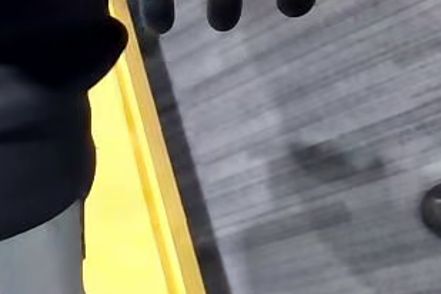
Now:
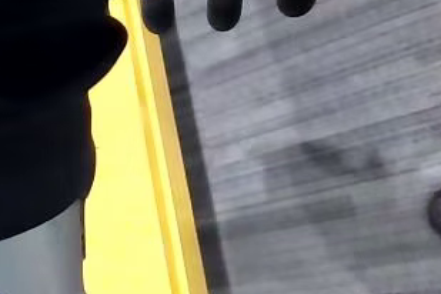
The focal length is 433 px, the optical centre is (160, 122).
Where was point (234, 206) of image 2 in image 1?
[232, 220]
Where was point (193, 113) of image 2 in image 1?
[183, 132]
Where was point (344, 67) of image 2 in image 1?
[327, 75]
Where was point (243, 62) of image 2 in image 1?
[228, 77]
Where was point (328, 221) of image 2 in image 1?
[325, 229]
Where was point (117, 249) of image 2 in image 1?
[117, 274]
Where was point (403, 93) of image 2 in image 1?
[385, 96]
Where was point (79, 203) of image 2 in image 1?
on the gripper
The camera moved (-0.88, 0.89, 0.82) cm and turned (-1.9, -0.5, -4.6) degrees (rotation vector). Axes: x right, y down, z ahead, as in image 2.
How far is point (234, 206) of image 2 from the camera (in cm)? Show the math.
In image 1: (232, 220)
Lens distortion: small
Corrected for the turn = (232, 220) rotated by (1.9, 0.5, 4.6) degrees = (228, 211)
Shift in x = 228 - 234 = -6 px, too small to triangulate
Estimated depth ≈ 65.5 cm
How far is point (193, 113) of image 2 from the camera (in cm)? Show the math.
In image 1: (183, 132)
Lens distortion: small
Corrected for the turn = (183, 132) rotated by (1.9, 0.5, 4.6) degrees = (186, 120)
Shift in x = 186 - 193 = -7 px, too small to triangulate
Estimated depth ≈ 71.0 cm
